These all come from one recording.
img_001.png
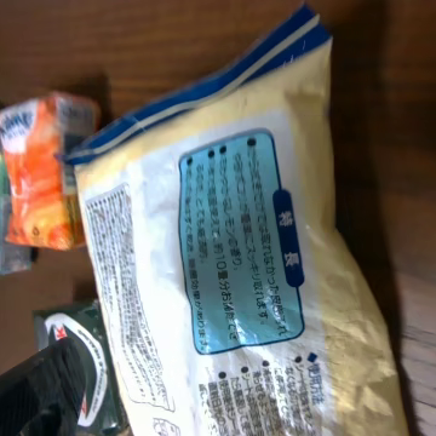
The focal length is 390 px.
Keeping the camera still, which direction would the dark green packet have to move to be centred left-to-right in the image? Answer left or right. right
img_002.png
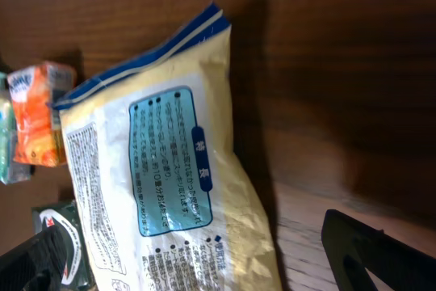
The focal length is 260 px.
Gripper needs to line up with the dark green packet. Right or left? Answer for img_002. left
